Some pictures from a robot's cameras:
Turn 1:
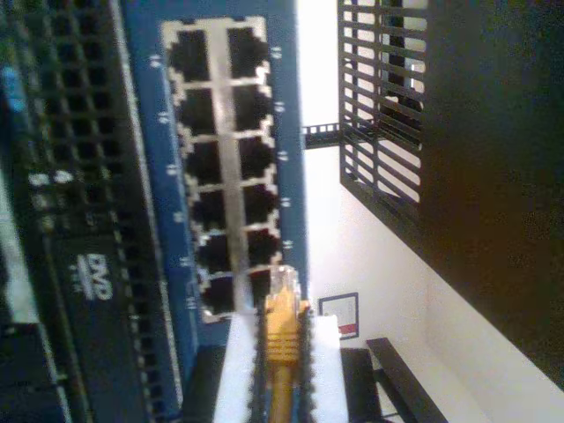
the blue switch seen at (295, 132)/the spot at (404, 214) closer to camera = blue switch seen at (295, 132)
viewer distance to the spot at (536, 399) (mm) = 3199
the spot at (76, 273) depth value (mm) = 137
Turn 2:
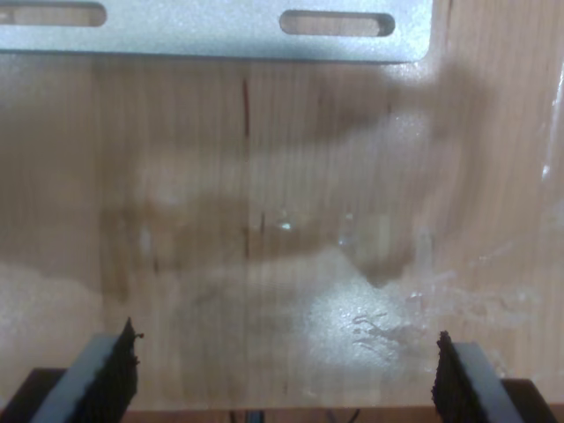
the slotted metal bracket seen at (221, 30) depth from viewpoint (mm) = 142
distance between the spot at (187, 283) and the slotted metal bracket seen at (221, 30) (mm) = 74
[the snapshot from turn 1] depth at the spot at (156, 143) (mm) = 141
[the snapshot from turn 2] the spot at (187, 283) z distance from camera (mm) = 163
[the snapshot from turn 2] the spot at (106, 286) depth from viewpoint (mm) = 162
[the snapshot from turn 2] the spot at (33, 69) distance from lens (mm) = 145
